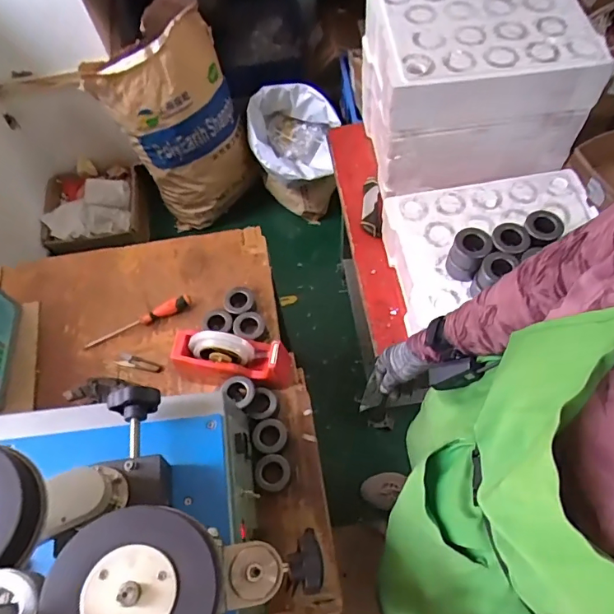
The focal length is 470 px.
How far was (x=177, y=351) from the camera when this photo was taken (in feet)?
2.80

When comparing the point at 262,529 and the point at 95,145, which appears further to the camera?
the point at 95,145

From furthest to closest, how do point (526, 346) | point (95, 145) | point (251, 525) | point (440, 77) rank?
point (95, 145) > point (440, 77) > point (251, 525) > point (526, 346)

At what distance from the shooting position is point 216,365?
0.83 meters

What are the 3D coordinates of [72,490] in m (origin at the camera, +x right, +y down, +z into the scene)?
(-0.245, 0.193, 0.499)

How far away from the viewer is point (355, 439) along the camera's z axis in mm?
1409

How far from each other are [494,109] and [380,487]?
3.240 feet

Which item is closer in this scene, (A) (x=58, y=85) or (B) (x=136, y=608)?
(B) (x=136, y=608)

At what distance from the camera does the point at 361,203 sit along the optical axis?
3.328 feet

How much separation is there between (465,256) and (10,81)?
4.905 ft

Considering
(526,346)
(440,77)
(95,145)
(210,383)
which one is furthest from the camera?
(95,145)

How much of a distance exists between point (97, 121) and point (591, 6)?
1.83m

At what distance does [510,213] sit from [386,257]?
0.813 feet

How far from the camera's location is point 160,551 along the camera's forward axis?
389 mm

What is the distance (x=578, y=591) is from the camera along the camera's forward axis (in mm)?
262

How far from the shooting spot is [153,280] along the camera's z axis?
102.9 cm

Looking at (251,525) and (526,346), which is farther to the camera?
(251,525)

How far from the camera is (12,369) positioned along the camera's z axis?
0.94 meters

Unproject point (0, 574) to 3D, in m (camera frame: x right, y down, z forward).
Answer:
(-0.241, 0.211, 0.374)

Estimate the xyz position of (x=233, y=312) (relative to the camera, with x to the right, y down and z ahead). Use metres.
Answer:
(-0.142, 0.013, 0.936)

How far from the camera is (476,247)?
0.76 m

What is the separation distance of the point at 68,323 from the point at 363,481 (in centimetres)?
89.8

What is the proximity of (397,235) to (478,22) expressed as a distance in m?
0.40
